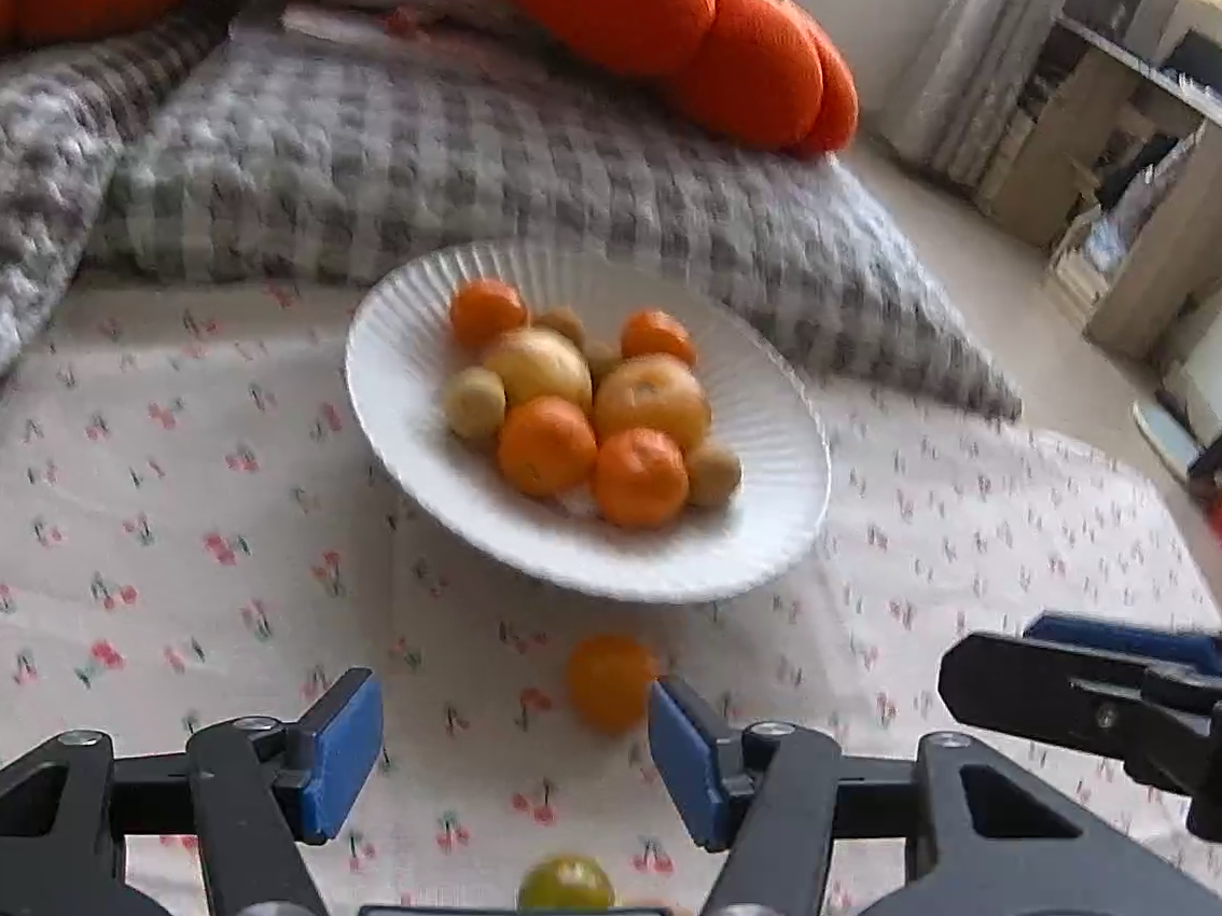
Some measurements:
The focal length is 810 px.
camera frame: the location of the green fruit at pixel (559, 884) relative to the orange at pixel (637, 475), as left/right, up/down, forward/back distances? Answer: 3.4 centimetres to the left, then 12.0 centimetres down, then 9.0 centimetres back
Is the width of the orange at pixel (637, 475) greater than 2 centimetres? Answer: yes
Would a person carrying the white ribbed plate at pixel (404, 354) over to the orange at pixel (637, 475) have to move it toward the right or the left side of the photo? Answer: right
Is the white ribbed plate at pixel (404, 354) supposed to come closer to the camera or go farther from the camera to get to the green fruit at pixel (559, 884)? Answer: closer
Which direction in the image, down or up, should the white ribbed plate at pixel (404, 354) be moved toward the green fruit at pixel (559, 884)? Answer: down
